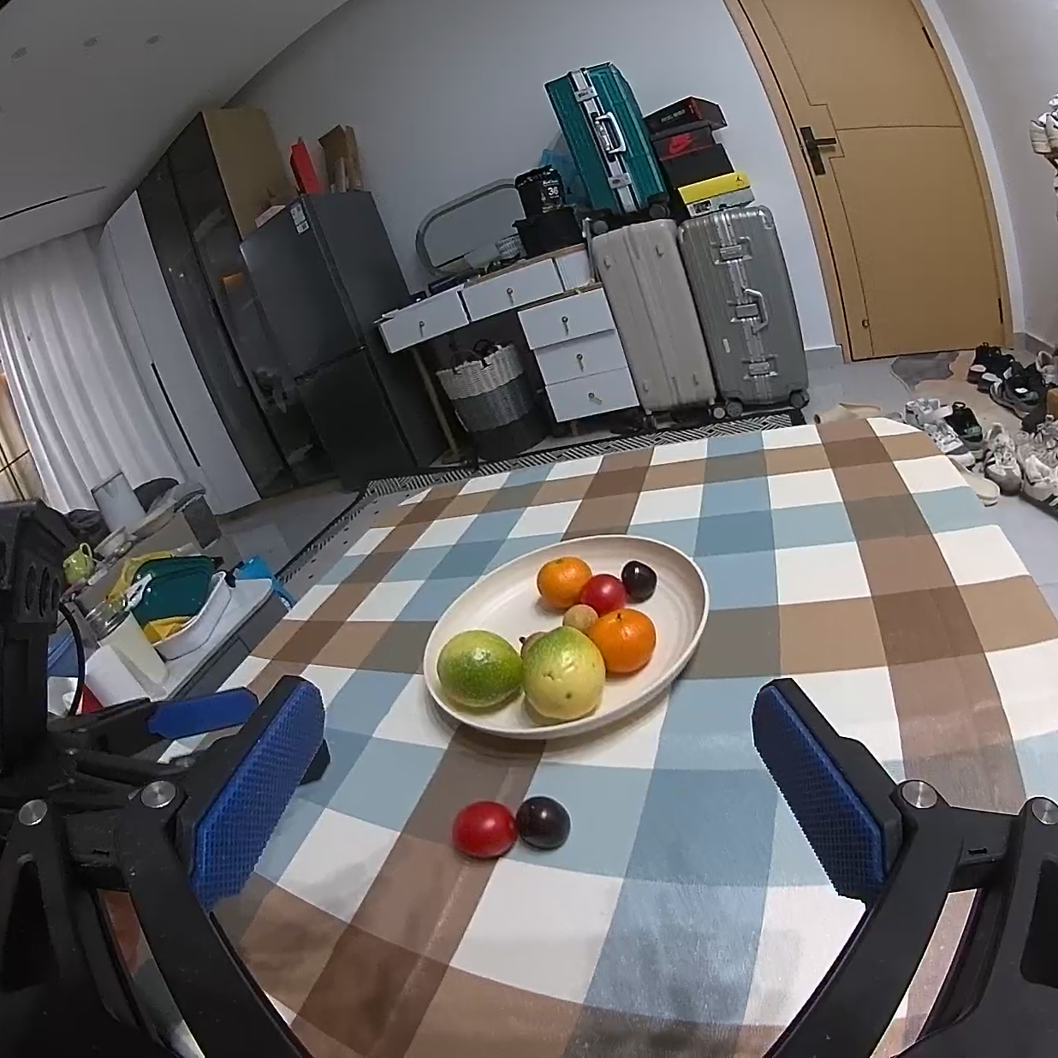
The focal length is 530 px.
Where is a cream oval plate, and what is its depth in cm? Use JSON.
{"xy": [502, 603], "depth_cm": 41.8}
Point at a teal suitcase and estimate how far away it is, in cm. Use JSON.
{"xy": [597, 105], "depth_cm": 134.3}
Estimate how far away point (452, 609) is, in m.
0.399
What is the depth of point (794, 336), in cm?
155.0
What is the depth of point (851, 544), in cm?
34.4
